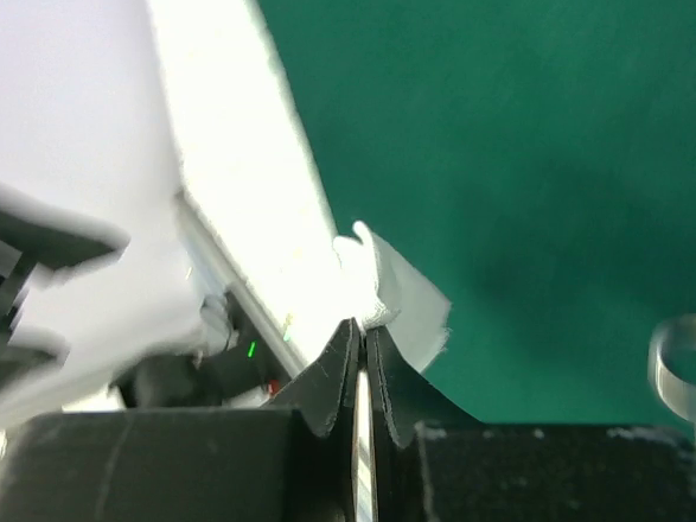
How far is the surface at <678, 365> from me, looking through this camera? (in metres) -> 0.133 metres
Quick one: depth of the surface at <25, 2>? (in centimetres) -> 46.8 centimetres
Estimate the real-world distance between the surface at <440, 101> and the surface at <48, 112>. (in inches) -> 20.4 inches
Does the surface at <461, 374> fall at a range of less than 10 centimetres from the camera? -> No
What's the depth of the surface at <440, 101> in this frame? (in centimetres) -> 18.2 centimetres
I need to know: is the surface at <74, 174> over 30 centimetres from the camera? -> Yes
